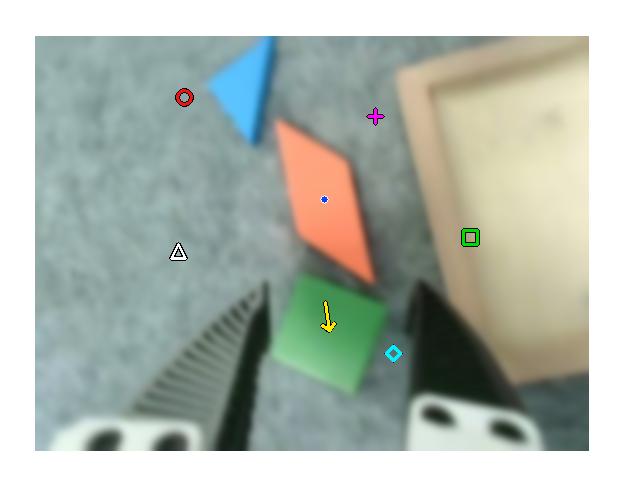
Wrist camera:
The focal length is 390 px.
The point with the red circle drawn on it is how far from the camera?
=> 17.5cm
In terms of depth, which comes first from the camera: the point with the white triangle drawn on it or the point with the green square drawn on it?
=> the point with the green square drawn on it
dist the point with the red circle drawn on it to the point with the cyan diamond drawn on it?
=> 14.2cm
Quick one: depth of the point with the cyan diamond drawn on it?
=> 15.1cm
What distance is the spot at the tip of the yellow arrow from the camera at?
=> 14.6cm
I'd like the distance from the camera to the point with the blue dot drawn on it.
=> 15.1cm
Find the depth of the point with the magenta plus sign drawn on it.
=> 16.0cm
